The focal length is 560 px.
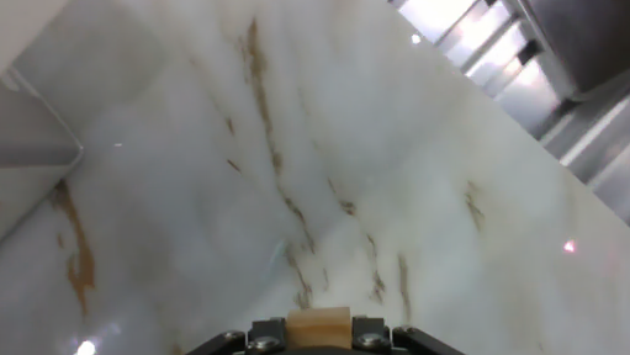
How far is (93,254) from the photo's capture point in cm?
34.1

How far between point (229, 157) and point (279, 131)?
33 millimetres

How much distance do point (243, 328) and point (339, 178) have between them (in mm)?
108

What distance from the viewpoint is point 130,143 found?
1.105 ft

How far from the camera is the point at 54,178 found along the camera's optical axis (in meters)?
0.33

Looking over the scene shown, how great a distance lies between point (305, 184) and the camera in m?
0.33

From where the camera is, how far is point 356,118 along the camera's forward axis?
0.33m

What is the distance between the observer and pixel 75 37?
33.5cm

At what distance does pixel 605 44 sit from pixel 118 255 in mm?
309

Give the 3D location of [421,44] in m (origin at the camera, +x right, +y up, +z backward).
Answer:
(0.062, 0.078, -0.326)

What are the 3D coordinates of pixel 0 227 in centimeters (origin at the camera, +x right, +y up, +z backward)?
(-18.5, -2.9, -33.4)

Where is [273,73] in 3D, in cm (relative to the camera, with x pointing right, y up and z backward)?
(-2.5, 6.2, -33.1)

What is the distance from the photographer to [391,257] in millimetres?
333

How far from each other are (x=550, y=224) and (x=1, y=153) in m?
0.29

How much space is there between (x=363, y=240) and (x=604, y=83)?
0.537 ft

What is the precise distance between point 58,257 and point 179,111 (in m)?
0.12

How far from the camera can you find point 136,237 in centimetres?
34.0

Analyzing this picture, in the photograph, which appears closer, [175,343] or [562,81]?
[562,81]

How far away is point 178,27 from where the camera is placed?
1.089 ft
